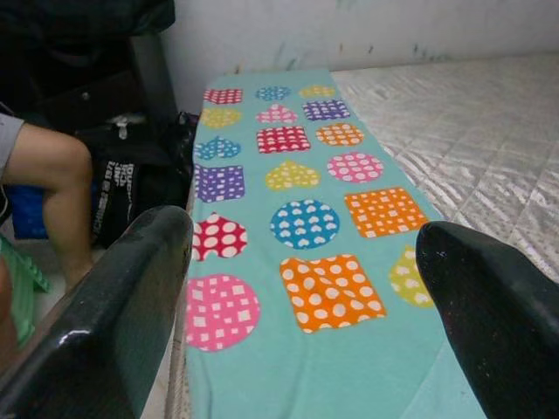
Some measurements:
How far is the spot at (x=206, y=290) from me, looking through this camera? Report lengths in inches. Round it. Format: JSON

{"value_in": 22}

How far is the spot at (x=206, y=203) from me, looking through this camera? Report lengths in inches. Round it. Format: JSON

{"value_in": 29}

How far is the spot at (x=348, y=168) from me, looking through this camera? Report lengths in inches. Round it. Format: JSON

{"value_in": 32}

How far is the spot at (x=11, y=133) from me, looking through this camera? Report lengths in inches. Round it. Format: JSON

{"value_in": 31}

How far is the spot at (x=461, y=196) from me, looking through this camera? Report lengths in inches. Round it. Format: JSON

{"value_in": 28}

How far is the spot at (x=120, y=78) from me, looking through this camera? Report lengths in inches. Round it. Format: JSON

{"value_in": 39}

